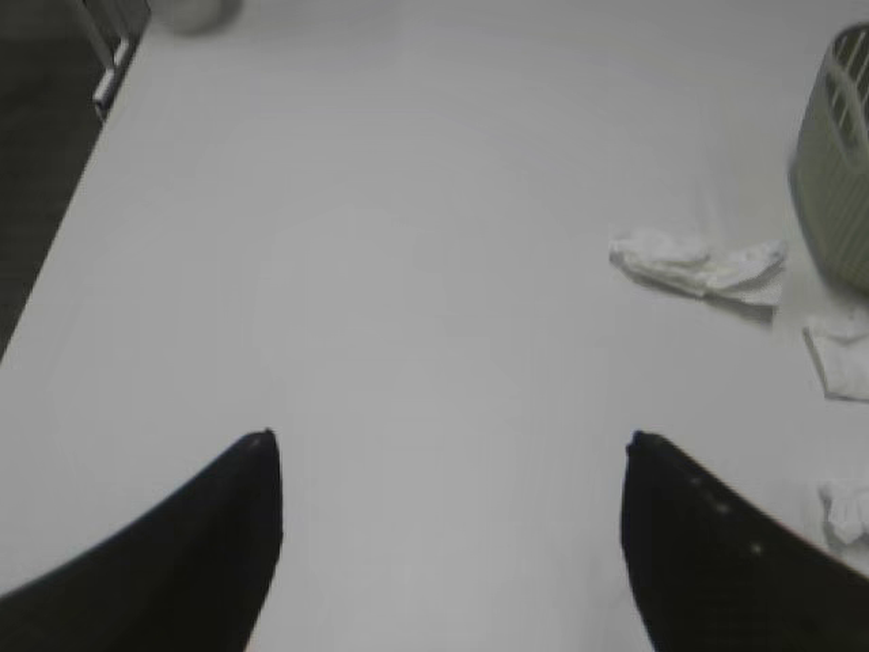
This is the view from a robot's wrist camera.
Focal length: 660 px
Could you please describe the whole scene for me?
A plain, pale flat surface fills most of the view, with a few crumpled white pieces of tissue or cloth lying on its right side. Part of a slatted or perforated container stands at the right edge, and two dark gripper fingers reach in from the bottom. A darker area is visible beyond the surface at the upper left.
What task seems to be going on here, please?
Probably picking up crumpled white pieces
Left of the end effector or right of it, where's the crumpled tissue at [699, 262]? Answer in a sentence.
Pretty sure it's right.
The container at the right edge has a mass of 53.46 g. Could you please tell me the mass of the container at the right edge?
53.46 g
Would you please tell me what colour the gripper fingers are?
The gripper fingers are black.
